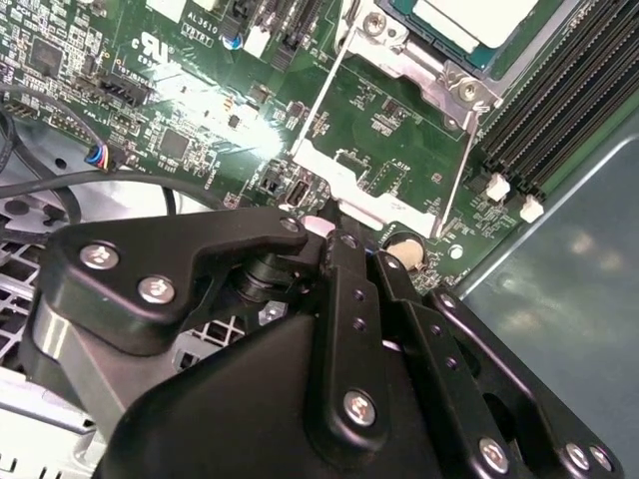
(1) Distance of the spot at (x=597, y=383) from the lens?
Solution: 23.6cm
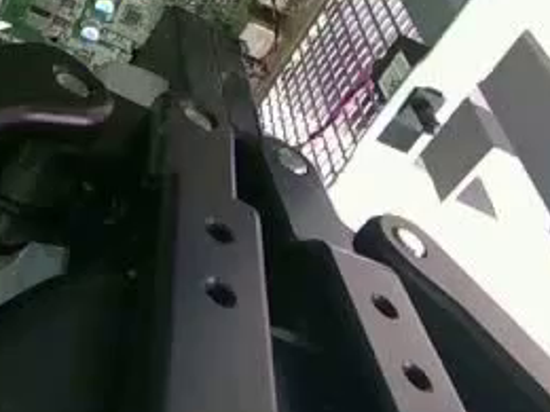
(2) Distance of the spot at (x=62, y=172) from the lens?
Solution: 10.6cm
